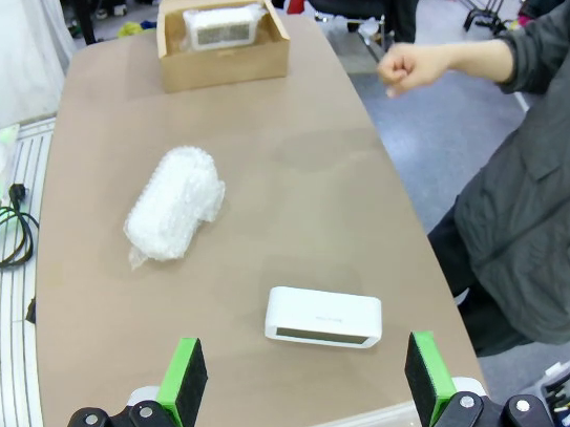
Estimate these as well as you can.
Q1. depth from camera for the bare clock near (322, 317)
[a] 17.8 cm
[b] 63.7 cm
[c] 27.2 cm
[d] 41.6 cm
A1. [d]

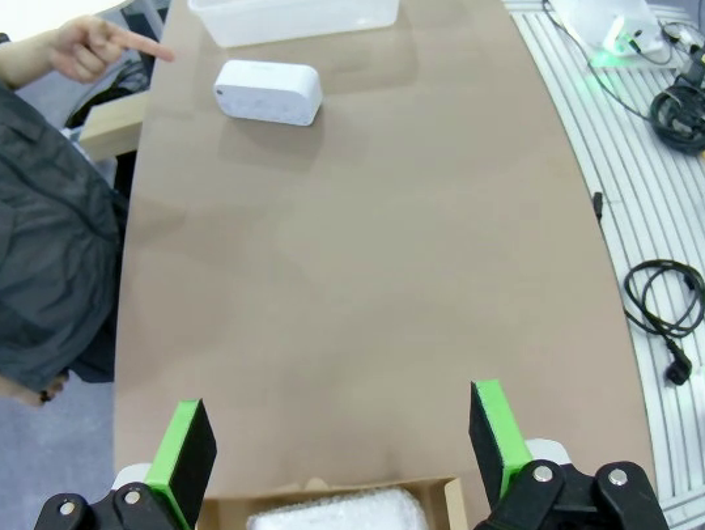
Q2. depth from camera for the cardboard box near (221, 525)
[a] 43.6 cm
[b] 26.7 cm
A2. [a]

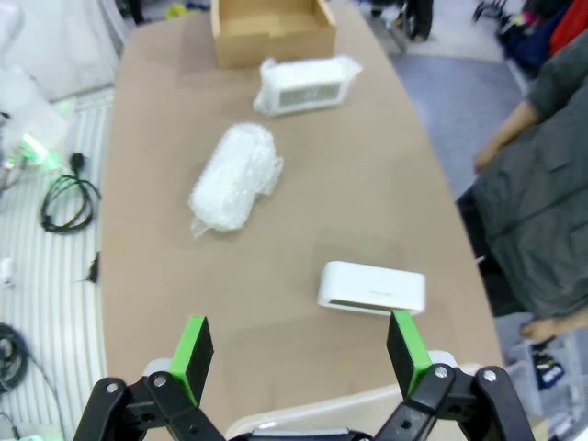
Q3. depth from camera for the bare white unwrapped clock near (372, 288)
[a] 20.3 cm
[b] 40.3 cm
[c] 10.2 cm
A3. [b]

